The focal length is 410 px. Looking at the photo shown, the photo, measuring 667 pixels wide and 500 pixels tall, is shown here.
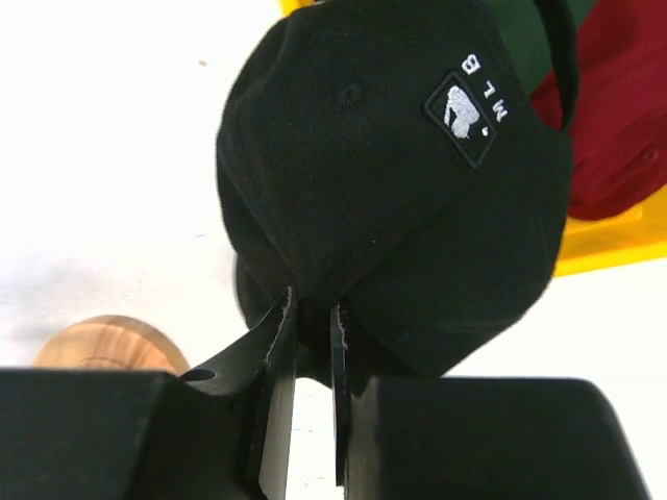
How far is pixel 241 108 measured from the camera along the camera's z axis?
5.66 inches

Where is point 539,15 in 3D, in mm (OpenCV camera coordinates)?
(100, -118, 197)

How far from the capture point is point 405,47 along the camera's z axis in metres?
0.137

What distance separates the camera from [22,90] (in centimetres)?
34.5

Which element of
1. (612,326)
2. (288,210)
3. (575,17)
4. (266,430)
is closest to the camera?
(266,430)

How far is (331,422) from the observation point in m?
0.369

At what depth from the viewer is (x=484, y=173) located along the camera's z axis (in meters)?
0.149

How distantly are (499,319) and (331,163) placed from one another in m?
0.091

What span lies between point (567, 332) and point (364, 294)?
10.46 inches

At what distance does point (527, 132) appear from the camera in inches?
6.09

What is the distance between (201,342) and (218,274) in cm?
6.6

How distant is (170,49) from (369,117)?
268mm

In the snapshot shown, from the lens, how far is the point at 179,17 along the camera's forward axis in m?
0.323

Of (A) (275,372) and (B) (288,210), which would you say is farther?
(B) (288,210)

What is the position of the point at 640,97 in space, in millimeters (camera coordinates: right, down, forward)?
(156, -81, 205)

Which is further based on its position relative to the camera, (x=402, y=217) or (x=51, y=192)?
(x=51, y=192)

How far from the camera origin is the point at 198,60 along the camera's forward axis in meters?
0.327

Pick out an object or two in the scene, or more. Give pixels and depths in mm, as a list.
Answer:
- yellow tray (616, 255): 265 mm
